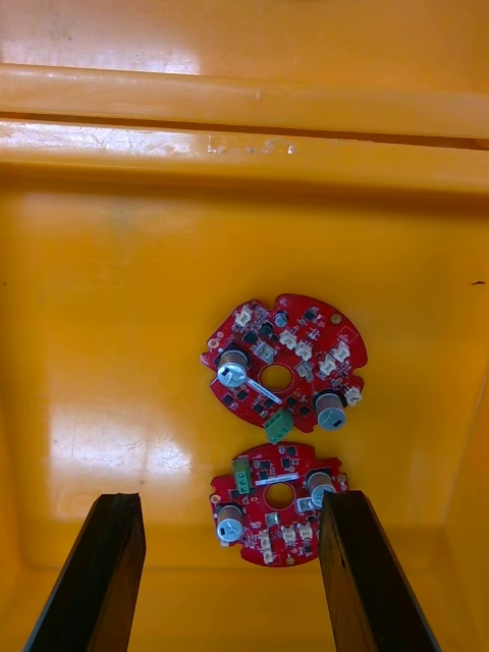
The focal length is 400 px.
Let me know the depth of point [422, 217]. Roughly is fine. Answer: about 22 centimeters
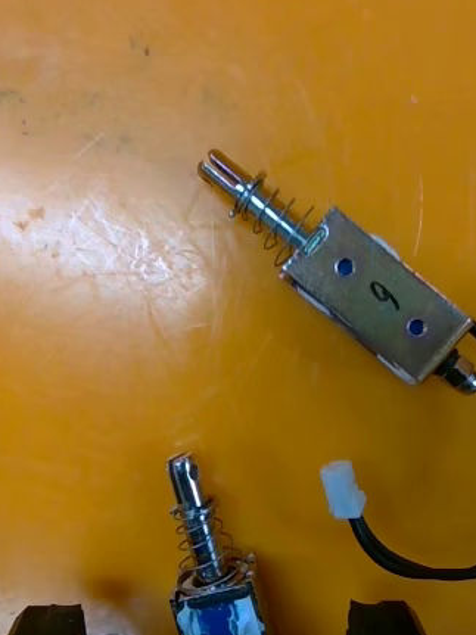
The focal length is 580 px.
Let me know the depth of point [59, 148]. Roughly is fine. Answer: about 11 centimeters
